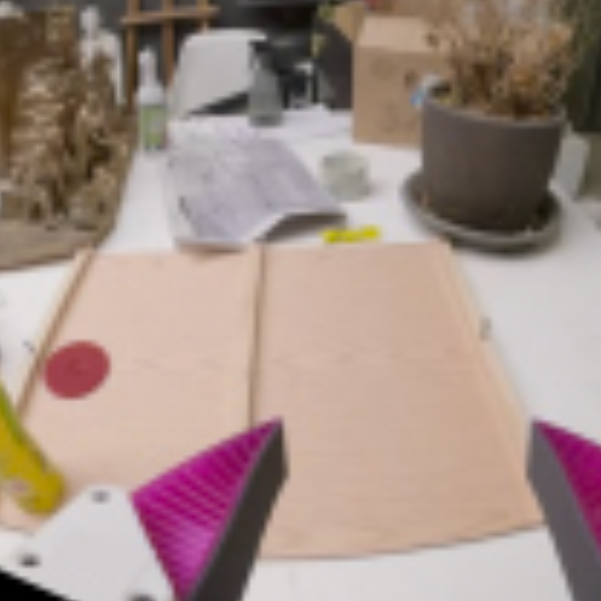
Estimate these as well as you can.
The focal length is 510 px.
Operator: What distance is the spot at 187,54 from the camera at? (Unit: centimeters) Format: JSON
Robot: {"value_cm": 186}
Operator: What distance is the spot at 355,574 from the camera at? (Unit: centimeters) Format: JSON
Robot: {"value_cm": 38}
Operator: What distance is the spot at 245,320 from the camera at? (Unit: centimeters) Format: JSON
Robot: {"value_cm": 61}
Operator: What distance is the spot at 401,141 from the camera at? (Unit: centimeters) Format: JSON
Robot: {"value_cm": 103}
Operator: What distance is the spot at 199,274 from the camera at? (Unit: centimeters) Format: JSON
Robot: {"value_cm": 71}
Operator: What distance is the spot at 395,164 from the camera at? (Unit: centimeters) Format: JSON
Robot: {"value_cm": 97}
